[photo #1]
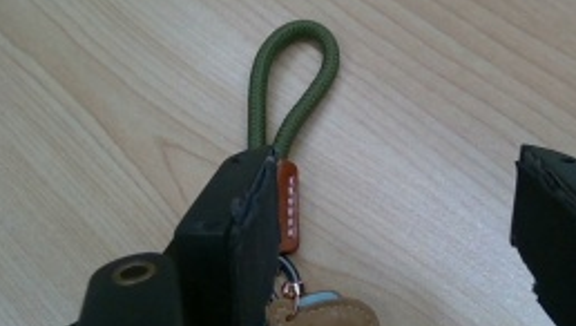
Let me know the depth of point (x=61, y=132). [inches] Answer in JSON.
{"estimate_in": 8.2}

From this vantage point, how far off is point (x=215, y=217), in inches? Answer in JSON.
{"estimate_in": 3.0}

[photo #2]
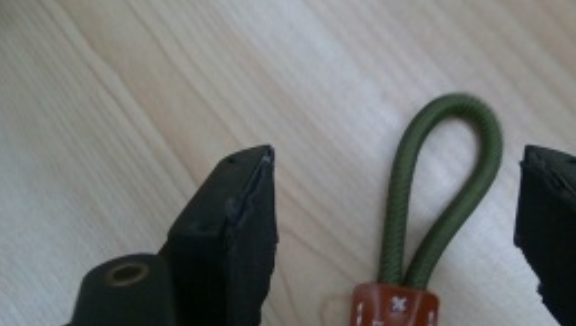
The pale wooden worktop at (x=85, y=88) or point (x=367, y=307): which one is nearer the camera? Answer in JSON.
{"estimate": "point (x=367, y=307)"}

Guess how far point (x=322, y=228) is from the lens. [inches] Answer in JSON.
{"estimate_in": 6.1}

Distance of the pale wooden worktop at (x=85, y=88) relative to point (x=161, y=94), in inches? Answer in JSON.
{"estimate_in": 1.0}

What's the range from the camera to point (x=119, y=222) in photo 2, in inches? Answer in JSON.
{"estimate_in": 6.4}

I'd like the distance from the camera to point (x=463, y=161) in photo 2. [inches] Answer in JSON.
{"estimate_in": 6.0}

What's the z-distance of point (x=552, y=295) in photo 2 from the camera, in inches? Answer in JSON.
{"estimate_in": 3.2}

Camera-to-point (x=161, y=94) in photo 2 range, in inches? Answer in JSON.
{"estimate_in": 6.7}

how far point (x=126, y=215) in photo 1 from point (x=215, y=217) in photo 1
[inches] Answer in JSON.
{"estimate_in": 4.9}

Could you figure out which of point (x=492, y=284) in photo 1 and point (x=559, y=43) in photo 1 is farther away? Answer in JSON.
{"estimate": "point (x=559, y=43) in photo 1"}

